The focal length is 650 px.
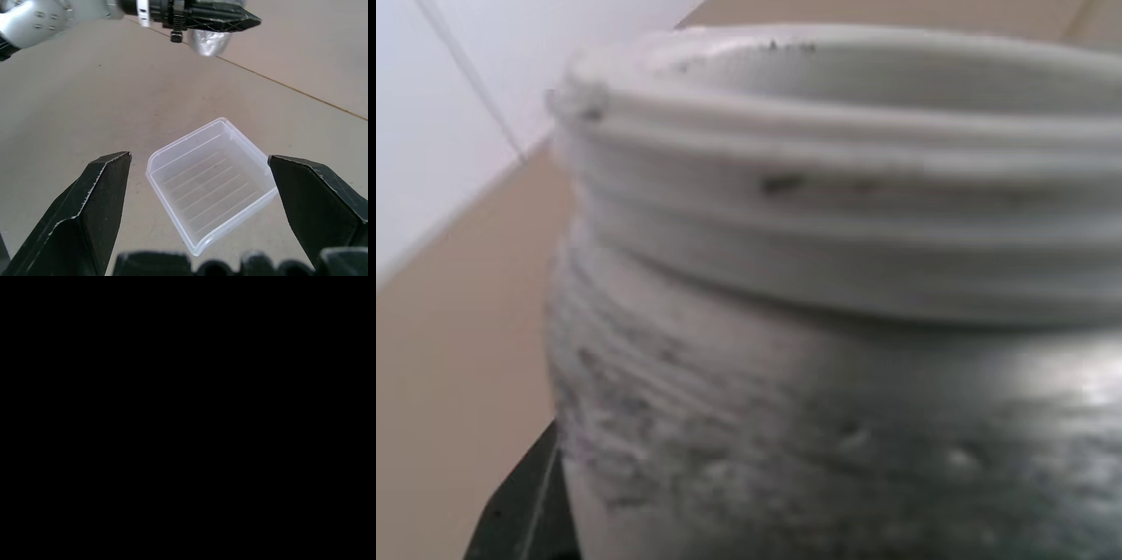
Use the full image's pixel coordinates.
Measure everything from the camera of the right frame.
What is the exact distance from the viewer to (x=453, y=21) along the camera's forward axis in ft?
1.674

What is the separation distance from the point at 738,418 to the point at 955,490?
24mm

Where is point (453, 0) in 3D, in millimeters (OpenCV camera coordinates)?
(-232, -219, 509)

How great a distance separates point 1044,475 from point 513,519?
0.054 meters

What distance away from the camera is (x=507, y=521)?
64mm

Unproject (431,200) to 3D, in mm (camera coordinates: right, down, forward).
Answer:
(-254, -64, 510)

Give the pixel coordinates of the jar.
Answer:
[896,427]

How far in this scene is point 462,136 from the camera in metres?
0.525

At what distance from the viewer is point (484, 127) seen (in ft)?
1.763

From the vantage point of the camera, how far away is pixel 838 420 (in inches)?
2.89

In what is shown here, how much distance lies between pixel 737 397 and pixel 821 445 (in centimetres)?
1.9

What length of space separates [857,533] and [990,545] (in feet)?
0.041

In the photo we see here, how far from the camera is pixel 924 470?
0.066m

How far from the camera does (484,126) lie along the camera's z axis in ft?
1.763

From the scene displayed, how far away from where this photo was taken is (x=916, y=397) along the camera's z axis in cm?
8.2
